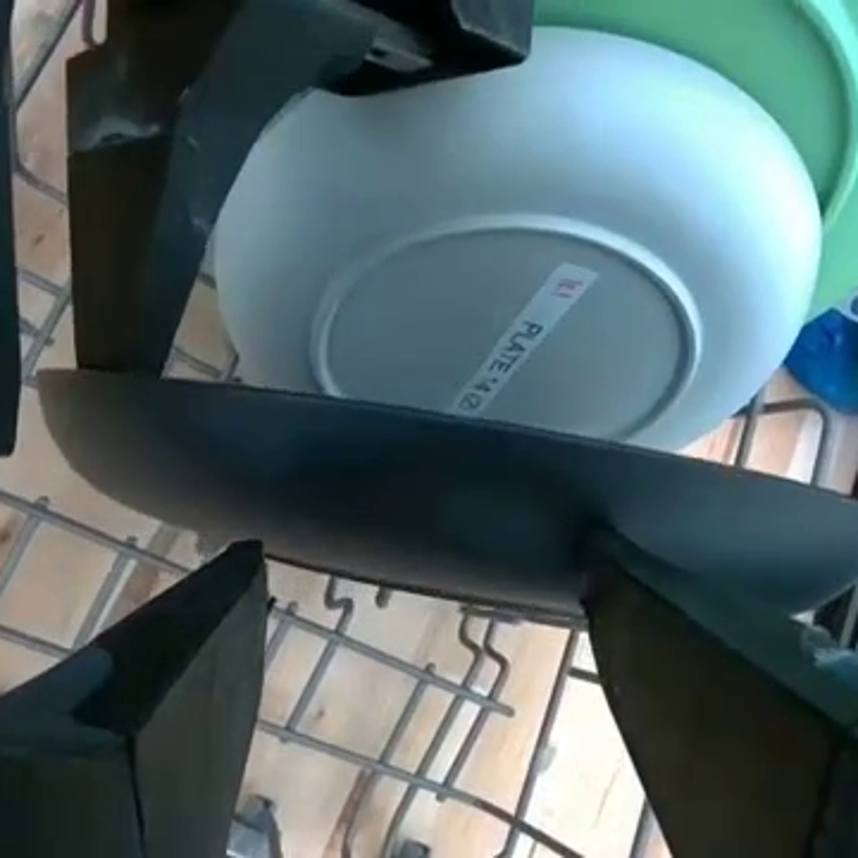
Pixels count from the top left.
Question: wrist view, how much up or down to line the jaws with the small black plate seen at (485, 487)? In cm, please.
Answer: 1.2 cm up.

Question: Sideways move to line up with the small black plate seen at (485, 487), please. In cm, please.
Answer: 0.8 cm right.

